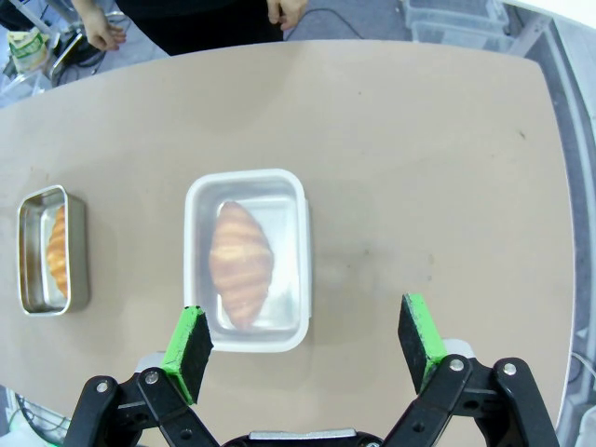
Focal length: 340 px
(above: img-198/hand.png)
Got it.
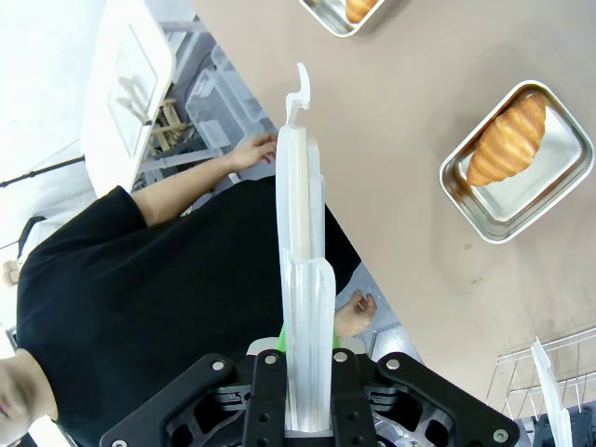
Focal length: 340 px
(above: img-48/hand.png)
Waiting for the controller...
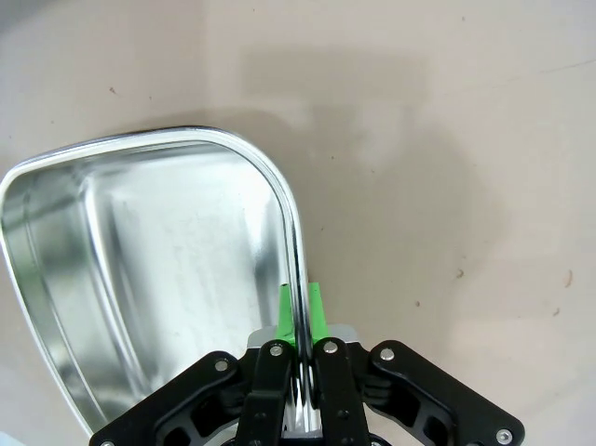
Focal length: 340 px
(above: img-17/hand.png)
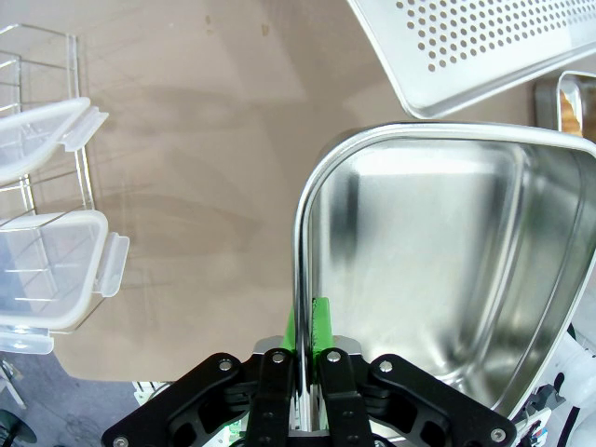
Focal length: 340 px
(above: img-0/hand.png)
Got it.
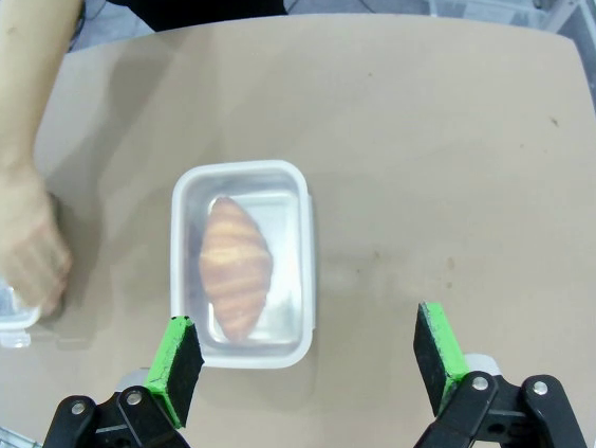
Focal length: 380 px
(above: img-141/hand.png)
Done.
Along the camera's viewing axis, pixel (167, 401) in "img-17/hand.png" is 82 millimeters out.
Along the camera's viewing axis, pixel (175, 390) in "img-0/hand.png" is 89 millimeters out.
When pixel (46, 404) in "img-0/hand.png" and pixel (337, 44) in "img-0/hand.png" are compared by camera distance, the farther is pixel (46, 404) in "img-0/hand.png".
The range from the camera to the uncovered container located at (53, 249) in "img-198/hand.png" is 392 millimeters.
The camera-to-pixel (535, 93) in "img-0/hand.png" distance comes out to 336 millimeters.
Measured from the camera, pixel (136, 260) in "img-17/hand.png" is 156 millimeters away.
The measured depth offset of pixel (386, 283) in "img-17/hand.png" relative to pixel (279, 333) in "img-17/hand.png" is 42 millimeters.
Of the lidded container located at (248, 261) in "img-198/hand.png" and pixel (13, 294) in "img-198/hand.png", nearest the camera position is the lidded container located at (248, 261) in "img-198/hand.png".
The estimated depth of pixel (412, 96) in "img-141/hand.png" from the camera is 408 millimeters.
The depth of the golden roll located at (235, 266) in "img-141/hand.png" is 359 millimeters.
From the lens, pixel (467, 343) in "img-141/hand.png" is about 363 millimeters away.
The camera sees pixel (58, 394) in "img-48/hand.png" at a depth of 363 millimeters.
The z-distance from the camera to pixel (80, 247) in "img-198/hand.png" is 421 millimeters.
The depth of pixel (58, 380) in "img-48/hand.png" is 369 millimeters.
